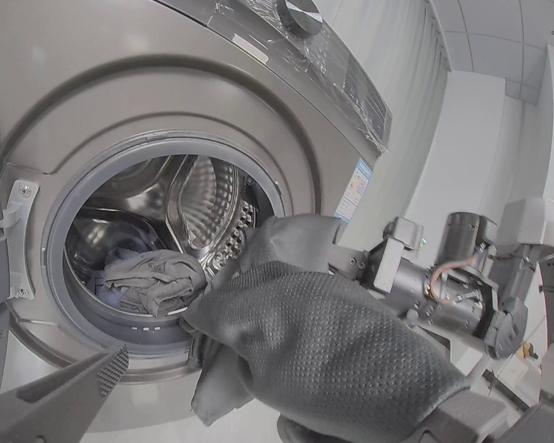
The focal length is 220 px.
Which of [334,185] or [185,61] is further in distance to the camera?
[334,185]

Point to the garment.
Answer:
[331,336]

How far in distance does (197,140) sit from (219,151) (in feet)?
0.091

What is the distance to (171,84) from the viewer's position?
175 mm

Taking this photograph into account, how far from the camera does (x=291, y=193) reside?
0.327 metres

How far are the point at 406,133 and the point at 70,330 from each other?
2.263 meters

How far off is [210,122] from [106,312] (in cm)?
31.2

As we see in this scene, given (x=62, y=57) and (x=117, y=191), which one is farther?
(x=117, y=191)

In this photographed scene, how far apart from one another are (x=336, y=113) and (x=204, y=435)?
29.51 inches

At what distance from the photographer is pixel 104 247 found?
435 mm

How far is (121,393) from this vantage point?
0.813 ft

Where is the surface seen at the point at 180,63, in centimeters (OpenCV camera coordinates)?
(-8.1, -14.9, 16.8)

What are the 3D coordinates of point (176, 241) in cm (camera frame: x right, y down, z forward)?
(-25.8, 5.0, 53.2)

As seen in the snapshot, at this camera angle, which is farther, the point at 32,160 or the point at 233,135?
the point at 233,135

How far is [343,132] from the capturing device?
33.0 cm

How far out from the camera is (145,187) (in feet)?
1.422

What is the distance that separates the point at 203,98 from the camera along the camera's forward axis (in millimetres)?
200

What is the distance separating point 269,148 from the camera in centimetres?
27.3
